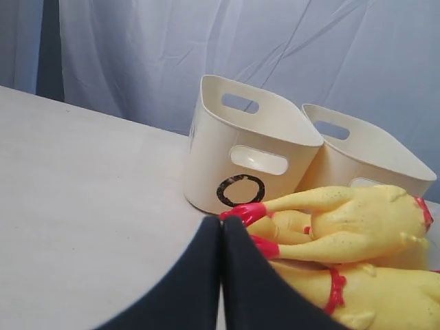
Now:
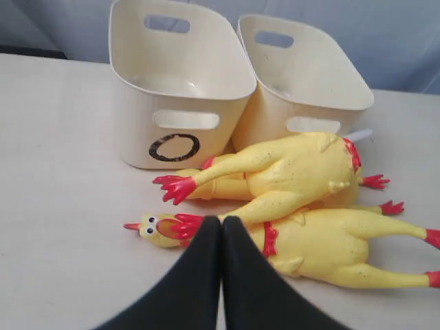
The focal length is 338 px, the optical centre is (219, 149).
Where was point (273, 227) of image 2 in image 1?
[340, 274]
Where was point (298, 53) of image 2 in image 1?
[354, 144]
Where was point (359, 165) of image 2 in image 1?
[431, 220]
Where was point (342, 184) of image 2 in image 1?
[414, 238]
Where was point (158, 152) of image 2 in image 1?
[224, 194]
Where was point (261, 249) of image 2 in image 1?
[327, 297]
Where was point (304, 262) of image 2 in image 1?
[377, 320]
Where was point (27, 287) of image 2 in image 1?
[89, 282]
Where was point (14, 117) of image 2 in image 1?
[100, 153]
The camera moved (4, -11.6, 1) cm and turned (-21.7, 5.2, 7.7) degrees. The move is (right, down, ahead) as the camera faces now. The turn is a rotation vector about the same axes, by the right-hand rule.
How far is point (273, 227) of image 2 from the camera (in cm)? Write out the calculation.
Same point in image 1: (340, 274)
Lens distortion: small
Corrected for the turn = (340, 274) rotated by (21.7, -5.2, -7.7) degrees = (307, 126)
Parallax in y = 126 − 227 = -101 px
Pixels from centre = 126 − 149 = -23 px
Depth = (focal length × move down − pixels from centre × move ahead) ÷ parallax = (338 × (-11.6) − (-23) × 1) ÷ (-101) = (-3920.8 − (-23)) ÷ (-101) = -3897.8 ÷ (-101) = 38.6 cm
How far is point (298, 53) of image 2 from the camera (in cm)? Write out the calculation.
Same point in image 1: (354, 144)
Lens distortion: small
Corrected for the turn = (354, 144) rotated by (21.7, -5.2, -7.7) degrees = (319, -6)
Parallax in y = -6 − 53 = -59 px
Pixels from centre = -6 − 149 = -155 px
Depth = (focal length × move down − pixels from centre × move ahead) ÷ parallax = (338 × (-11.6) − (-155) × 1) ÷ (-59) = (-3920.8 − (-155)) ÷ (-59) = -3765.8 ÷ (-59) = 63.8 cm
